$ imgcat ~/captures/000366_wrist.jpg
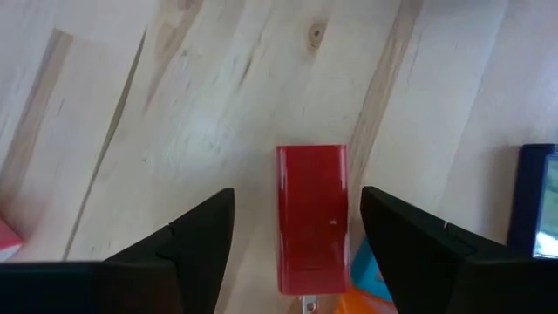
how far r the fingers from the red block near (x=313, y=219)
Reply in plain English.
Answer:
0.3 in in a straight line.
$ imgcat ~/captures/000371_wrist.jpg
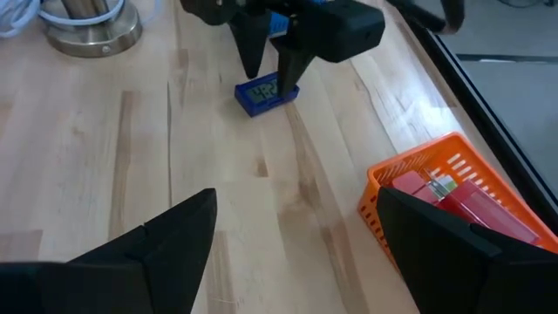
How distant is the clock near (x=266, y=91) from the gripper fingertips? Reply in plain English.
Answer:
That's about 8.4 in.
